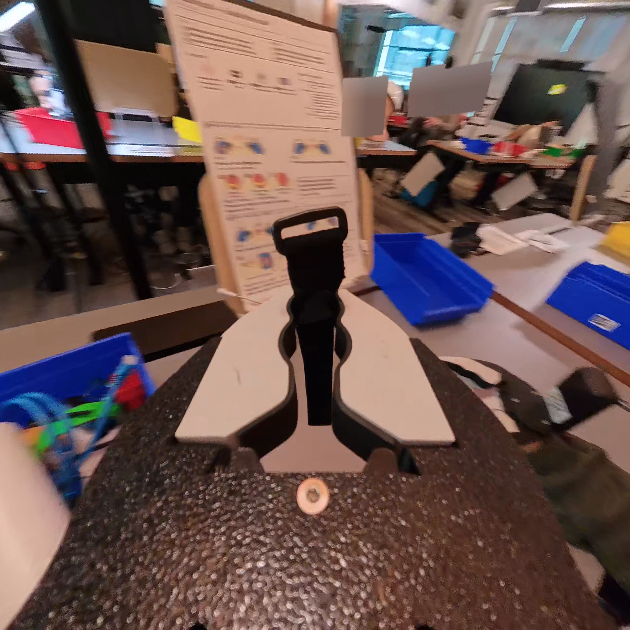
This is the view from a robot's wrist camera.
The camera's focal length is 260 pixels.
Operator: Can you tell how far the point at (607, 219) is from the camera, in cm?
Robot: 363.6 cm
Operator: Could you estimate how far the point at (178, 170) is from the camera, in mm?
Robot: 1462 mm
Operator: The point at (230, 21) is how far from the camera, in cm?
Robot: 37.7 cm
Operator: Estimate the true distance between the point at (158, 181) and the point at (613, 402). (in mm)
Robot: 1927 mm
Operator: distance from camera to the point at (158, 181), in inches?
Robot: 59.5 in
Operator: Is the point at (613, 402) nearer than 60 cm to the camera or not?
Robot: Yes
